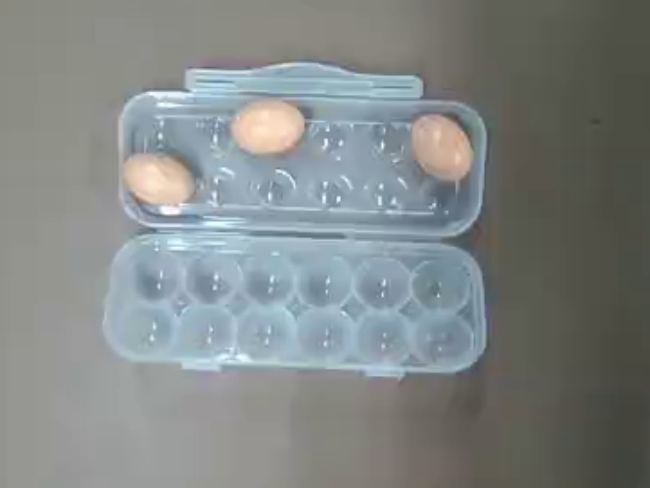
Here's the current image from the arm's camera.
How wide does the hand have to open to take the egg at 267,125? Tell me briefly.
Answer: Around 0.06 meters across.
